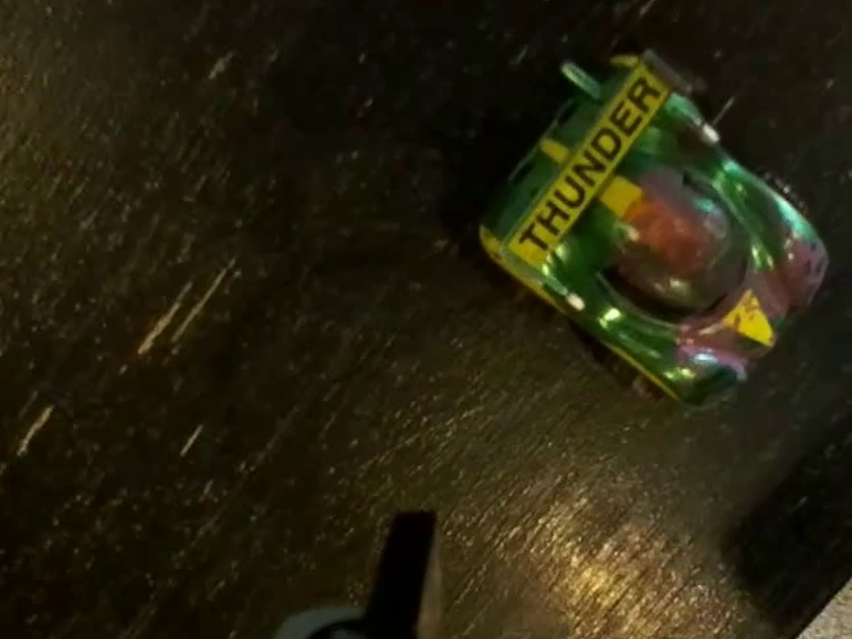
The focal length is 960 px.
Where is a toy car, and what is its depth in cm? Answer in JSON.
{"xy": [635, 226], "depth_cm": 20.3}
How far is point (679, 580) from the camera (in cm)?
27.7
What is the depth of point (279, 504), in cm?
25.7
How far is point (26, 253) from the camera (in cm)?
23.4
